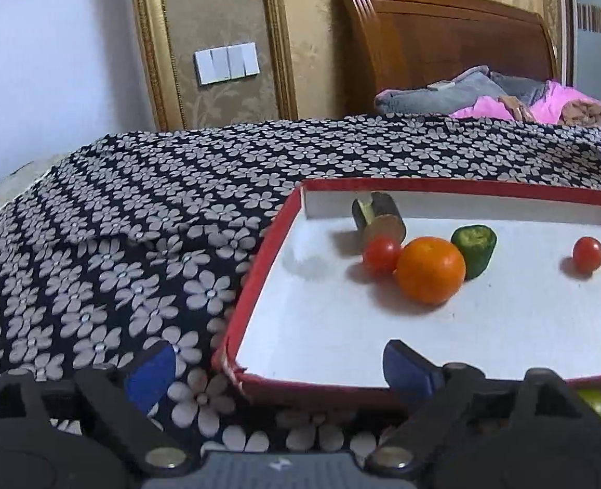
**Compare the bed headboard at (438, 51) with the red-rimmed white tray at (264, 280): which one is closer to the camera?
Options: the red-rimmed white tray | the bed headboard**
the red-rimmed white tray

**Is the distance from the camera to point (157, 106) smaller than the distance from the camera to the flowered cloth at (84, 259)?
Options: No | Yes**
No

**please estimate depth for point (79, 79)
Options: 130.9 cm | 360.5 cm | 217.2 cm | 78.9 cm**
78.9 cm

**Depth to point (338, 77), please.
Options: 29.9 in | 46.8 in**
46.8 in

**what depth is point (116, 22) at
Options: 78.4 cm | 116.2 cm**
78.4 cm

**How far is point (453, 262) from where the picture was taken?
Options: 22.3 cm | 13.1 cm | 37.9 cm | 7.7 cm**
22.3 cm

